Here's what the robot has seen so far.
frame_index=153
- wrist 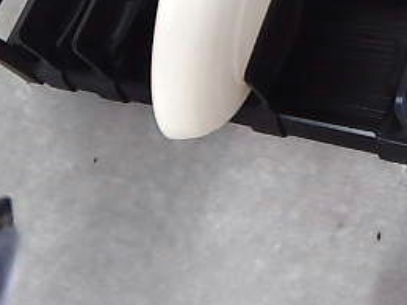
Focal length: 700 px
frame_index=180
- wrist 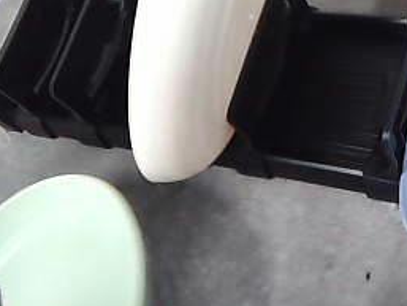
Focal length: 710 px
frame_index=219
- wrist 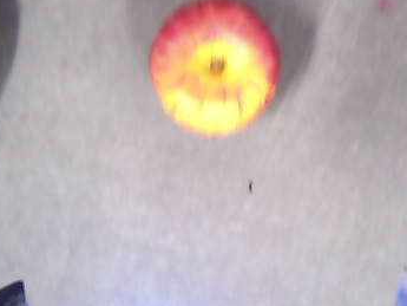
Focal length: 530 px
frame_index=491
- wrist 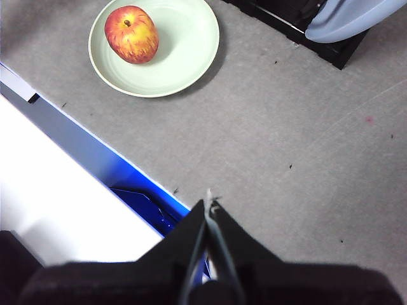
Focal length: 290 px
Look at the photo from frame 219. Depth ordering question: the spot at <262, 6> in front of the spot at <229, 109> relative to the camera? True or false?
False.
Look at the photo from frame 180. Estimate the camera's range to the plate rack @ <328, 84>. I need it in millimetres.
It's about 450 millimeters away.
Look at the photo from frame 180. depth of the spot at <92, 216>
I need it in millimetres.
Approximately 455 millimeters.
